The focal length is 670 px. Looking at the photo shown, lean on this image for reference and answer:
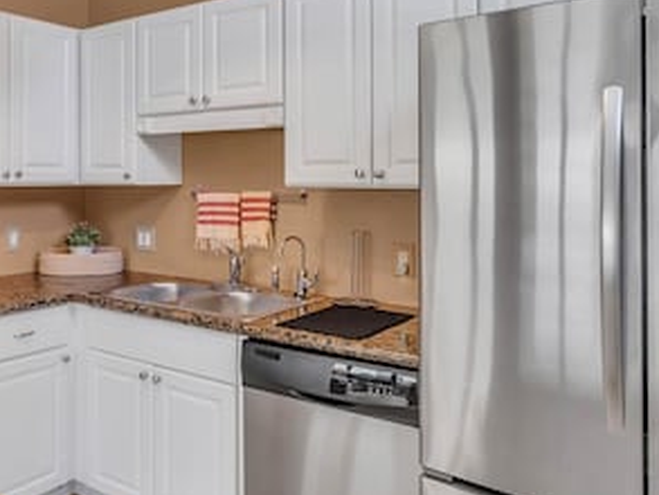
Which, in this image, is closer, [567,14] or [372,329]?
[567,14]

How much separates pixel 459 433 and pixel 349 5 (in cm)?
146

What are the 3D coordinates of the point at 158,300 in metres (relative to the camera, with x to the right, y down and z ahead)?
(-0.81, 0.25, 3.12)

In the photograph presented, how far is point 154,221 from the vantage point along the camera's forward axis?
341cm

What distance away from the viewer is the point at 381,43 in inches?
94.2

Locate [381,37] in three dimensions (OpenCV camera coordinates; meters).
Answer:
(0.17, -0.74, 2.39)

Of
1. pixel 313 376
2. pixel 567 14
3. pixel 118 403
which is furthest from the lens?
pixel 118 403

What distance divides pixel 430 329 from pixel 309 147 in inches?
36.6

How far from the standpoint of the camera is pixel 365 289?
2.87m

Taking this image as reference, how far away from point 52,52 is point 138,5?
66cm

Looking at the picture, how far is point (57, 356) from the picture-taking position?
272 centimetres

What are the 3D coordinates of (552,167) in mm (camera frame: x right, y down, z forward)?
(503, -196, 1735)

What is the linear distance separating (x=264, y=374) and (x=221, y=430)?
323 mm

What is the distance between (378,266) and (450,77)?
113 cm

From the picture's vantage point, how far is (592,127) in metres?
1.69

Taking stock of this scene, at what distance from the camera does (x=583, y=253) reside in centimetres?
171

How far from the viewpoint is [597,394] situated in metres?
1.74

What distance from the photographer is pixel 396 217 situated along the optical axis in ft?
9.15

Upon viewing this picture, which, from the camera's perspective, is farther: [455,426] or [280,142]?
[280,142]

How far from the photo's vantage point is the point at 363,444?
2141 millimetres

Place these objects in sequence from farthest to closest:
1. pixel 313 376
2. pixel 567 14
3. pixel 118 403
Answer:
1. pixel 118 403
2. pixel 313 376
3. pixel 567 14

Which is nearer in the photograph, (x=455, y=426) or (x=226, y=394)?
(x=455, y=426)

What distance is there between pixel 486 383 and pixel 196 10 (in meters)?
1.87
